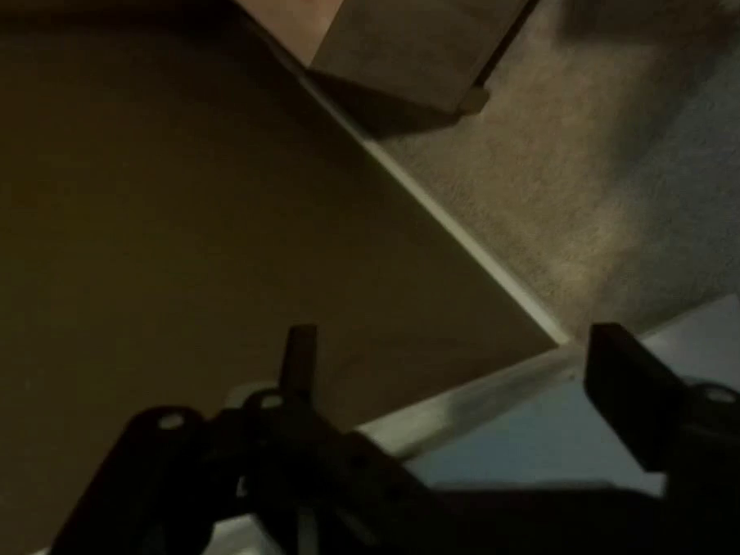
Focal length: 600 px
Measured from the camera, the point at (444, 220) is 1159 mm away.
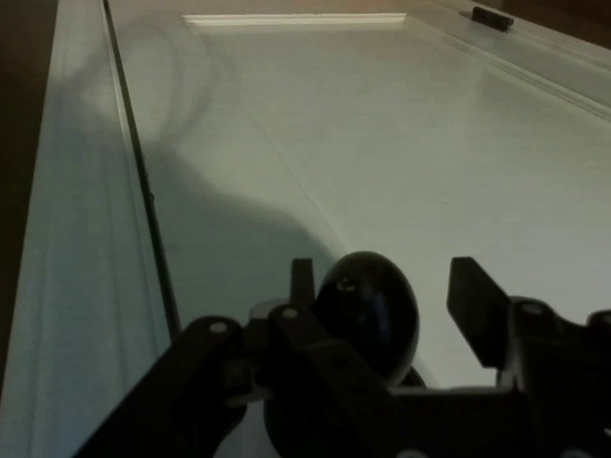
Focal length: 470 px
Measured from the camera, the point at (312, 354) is 99 mm away.
